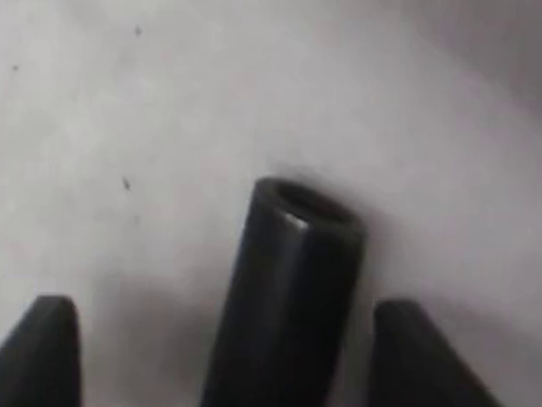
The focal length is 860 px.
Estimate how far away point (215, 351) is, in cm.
11.8
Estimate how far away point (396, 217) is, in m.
0.124
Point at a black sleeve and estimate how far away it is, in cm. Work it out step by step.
Location: (284, 331)
Edges: (217, 336), (335, 367)
Apparent size = √((335 - 217)² + (367 - 336)²) = 122 px
True size ≈ 1.6 cm
Distance = focal length × true size / apparent size = 860 × 1.6 / 122 = 11.3 cm
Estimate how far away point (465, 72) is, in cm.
12.1
